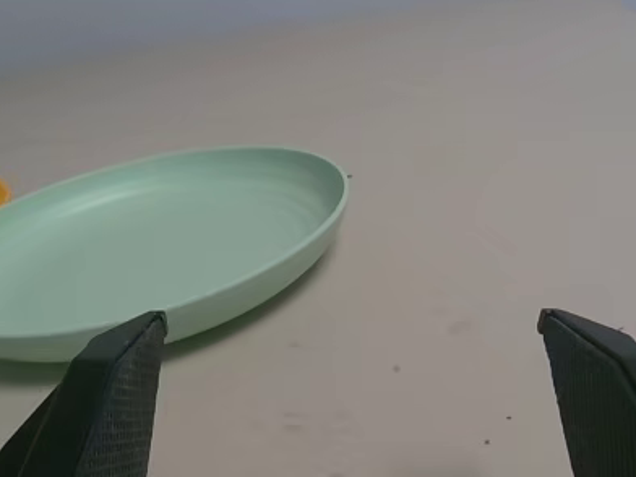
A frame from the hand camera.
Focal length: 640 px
The segment joining the mint plate seen at (140, 247) and point (541, 174) has a length of 207 mm.
Taking depth into account, point (518, 33) and point (112, 39) are 508 mm apart.
Of point (497, 443) and the mint plate seen at (140, 247), the lower depth value goes to point (497, 443).
